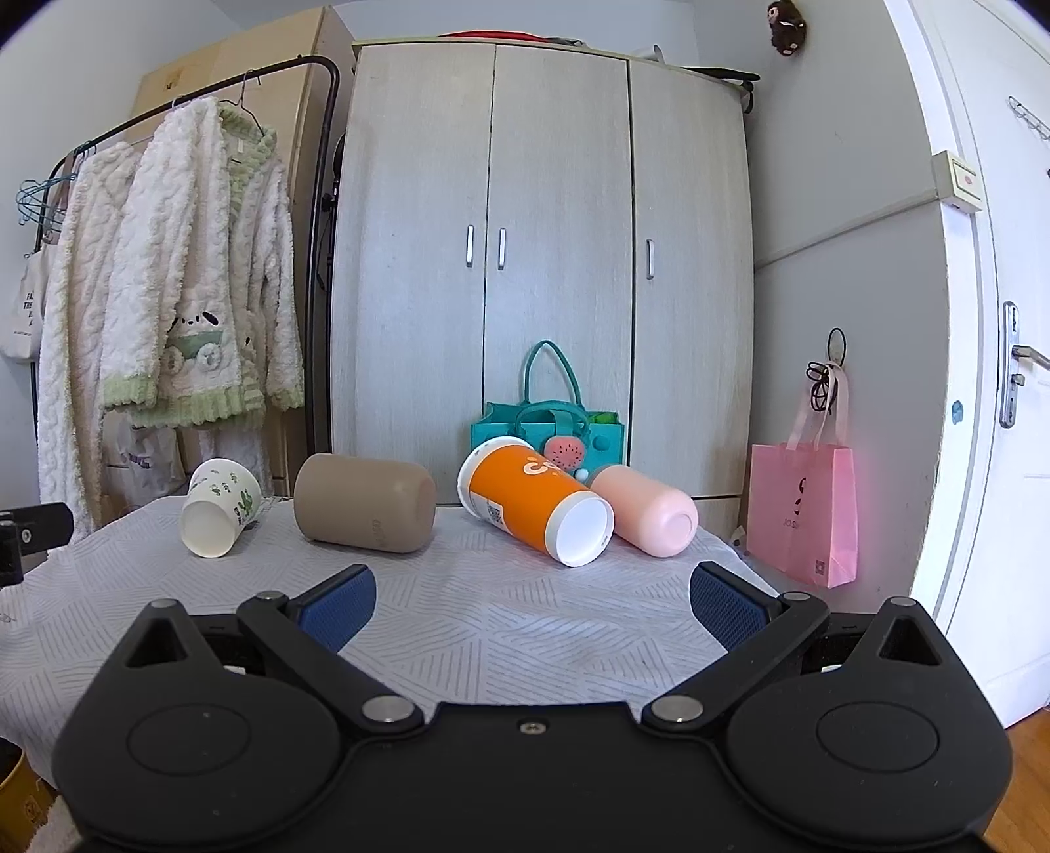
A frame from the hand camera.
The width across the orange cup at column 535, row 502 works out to 68 millimeters.
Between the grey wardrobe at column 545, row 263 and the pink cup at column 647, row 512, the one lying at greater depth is the grey wardrobe.
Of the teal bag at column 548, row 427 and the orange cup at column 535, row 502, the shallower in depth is the orange cup.
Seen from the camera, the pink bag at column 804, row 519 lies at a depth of 845 millimeters.
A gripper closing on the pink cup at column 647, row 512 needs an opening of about 57 millimeters.
